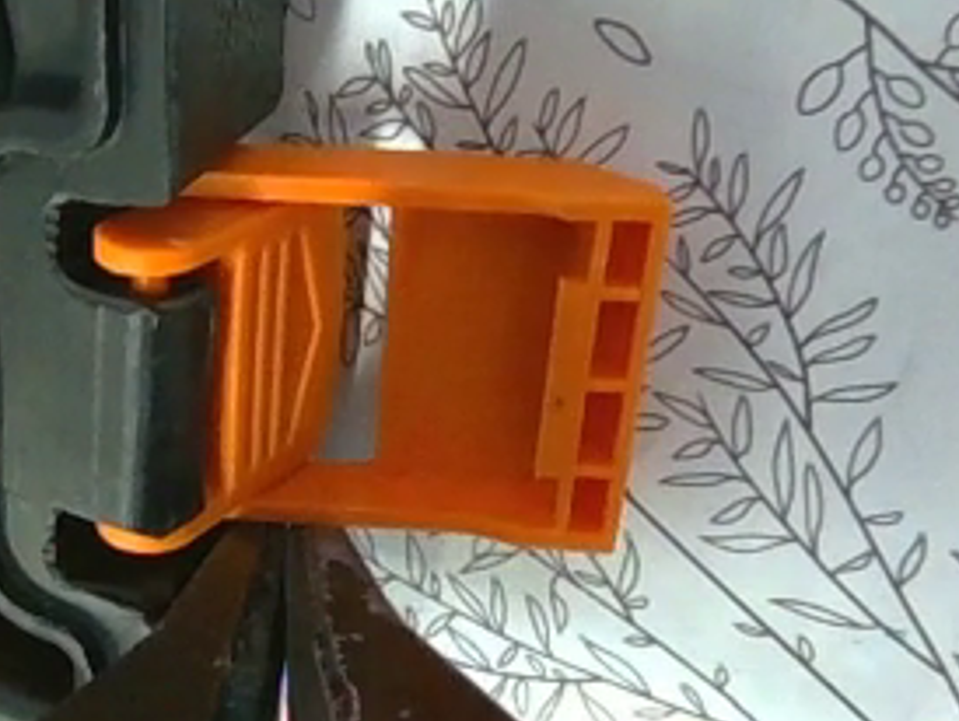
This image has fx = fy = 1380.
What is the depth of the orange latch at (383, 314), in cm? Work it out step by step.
Actual size: about 3.5 cm
Endpoints: (382, 151), (385, 525)
Size in the image = sqrt((385 - 382)^2 + (525 - 151)^2) = 374 px
Depth = focal length * actual size / size in the image = 1380 * 3.5 / 374 = 12.9 cm
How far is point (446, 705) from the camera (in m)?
0.089
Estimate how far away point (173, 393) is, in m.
0.117
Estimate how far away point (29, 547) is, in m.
0.130
